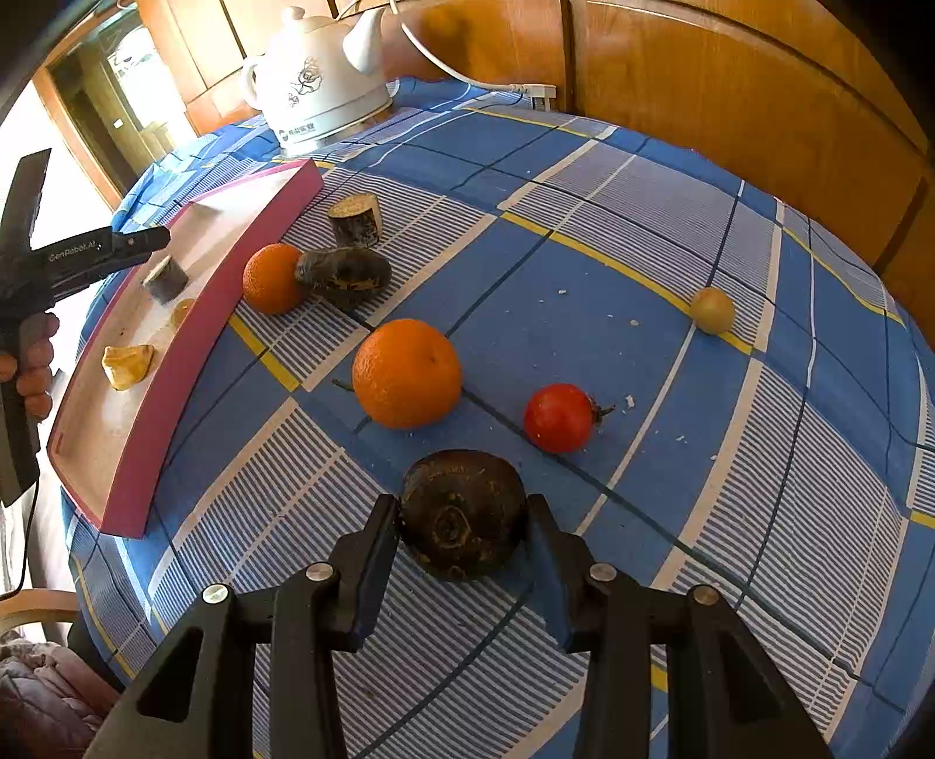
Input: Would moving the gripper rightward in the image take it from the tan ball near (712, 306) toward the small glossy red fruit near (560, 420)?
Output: no
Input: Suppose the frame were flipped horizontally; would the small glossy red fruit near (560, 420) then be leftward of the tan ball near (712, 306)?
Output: no
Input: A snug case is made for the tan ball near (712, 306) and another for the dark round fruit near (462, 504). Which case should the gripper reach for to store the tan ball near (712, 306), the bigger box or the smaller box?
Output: the smaller box
